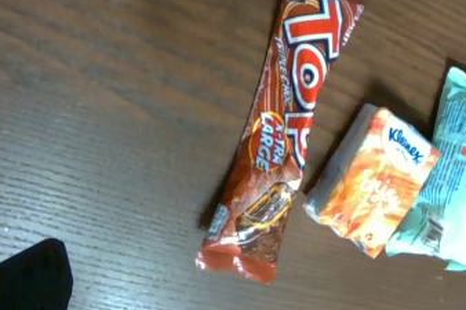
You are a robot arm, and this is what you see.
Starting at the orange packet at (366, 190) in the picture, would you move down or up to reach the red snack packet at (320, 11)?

up

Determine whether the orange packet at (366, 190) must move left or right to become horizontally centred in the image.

left

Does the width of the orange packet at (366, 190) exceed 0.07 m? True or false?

false

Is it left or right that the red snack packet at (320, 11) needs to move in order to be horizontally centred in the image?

left

